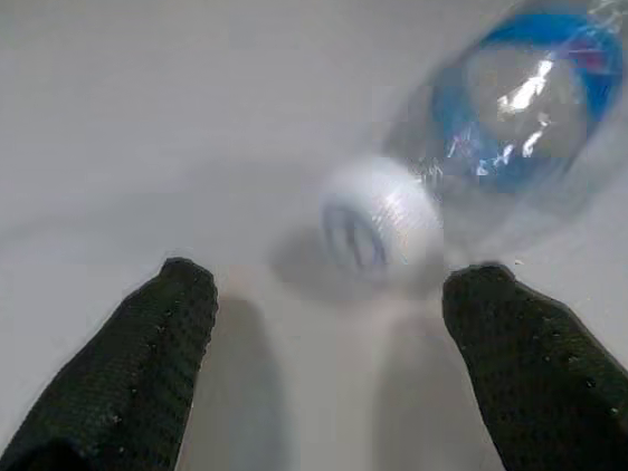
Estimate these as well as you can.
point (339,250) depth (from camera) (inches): 5.5
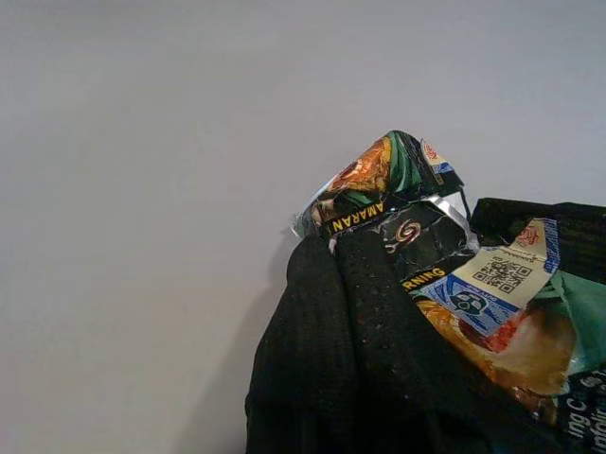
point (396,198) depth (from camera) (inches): 4.6
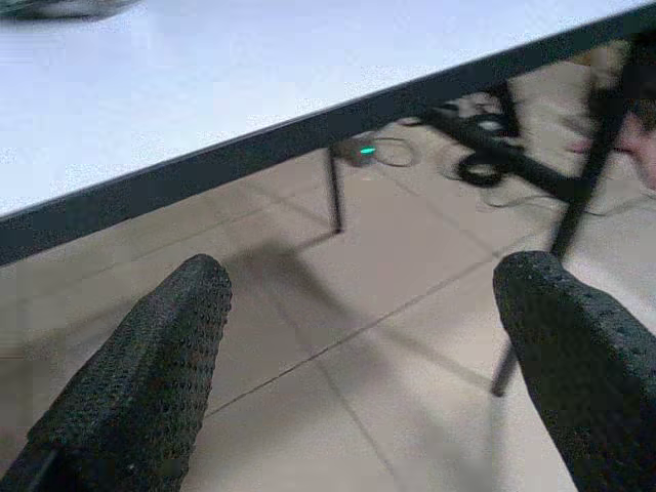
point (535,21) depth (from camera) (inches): 10.9
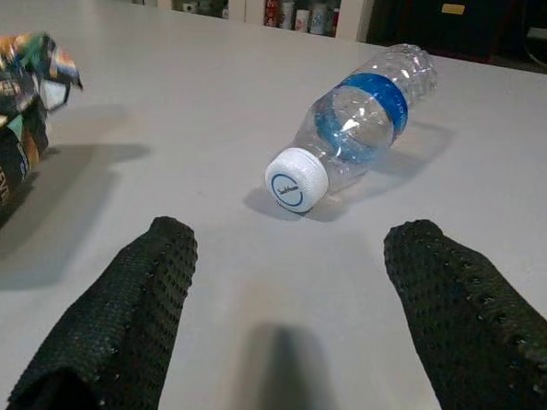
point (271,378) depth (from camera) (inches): 5.0
